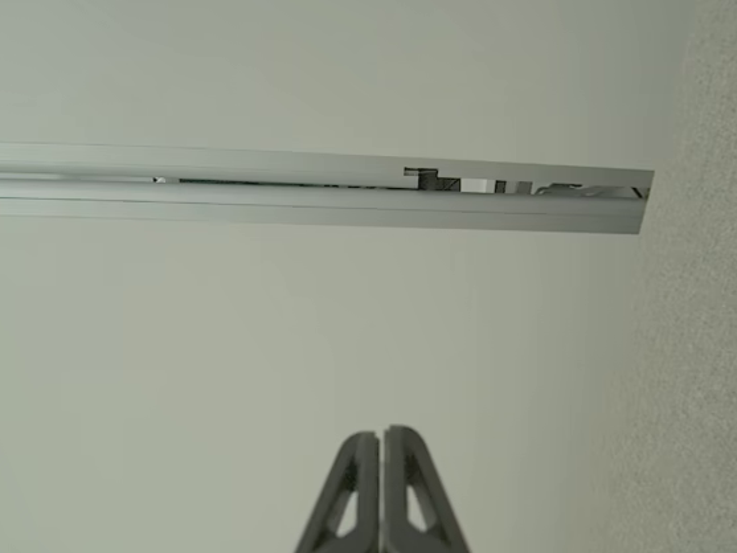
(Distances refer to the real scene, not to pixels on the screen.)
Euclidean distance the spot at column 504, row 360 to the spot at column 249, row 359: 29 centimetres.
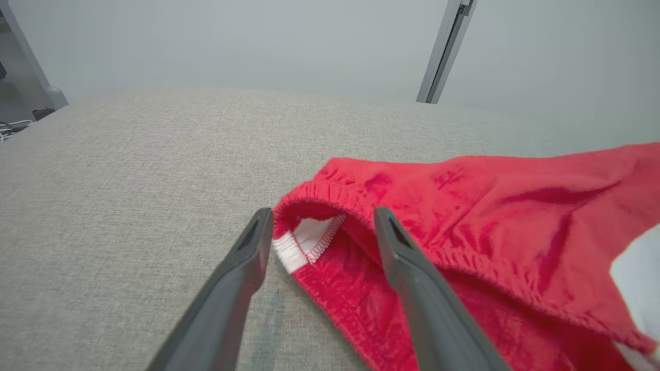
Euclidean distance the spot at column 124, row 296 to the spot at column 144, row 149: 15 centimetres.
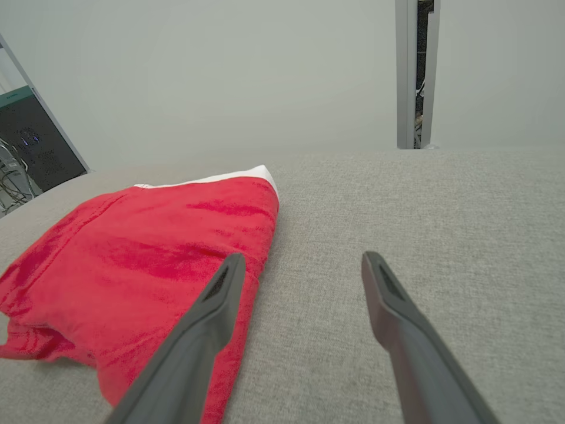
Euclidean distance the spot at column 175, row 96 to the spot at column 281, row 113: 27 centimetres.
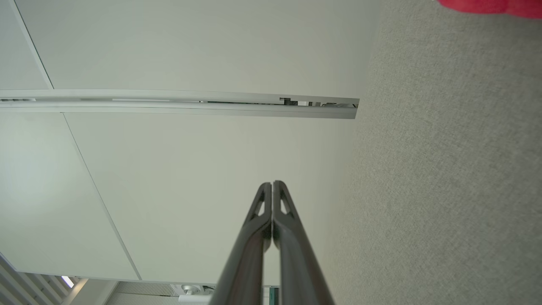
Euclidean distance the spot at column 443, row 179 to the spot at column 470, row 88: 7 centimetres.
